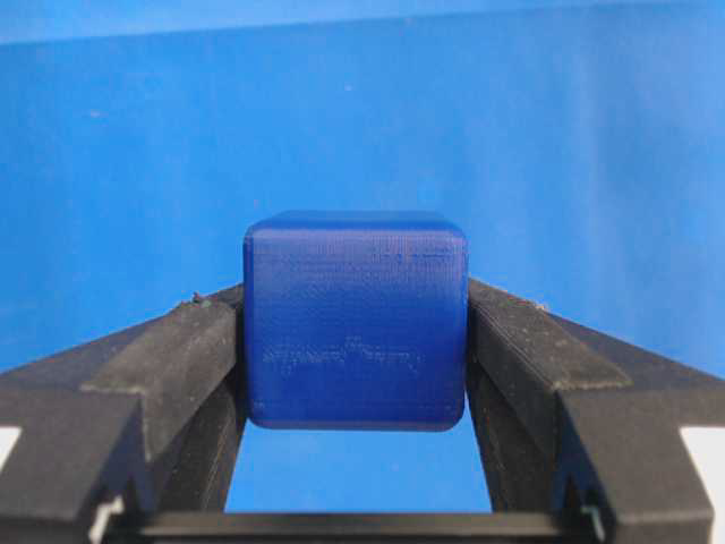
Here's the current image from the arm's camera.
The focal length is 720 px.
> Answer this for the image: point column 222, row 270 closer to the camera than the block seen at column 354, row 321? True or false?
False
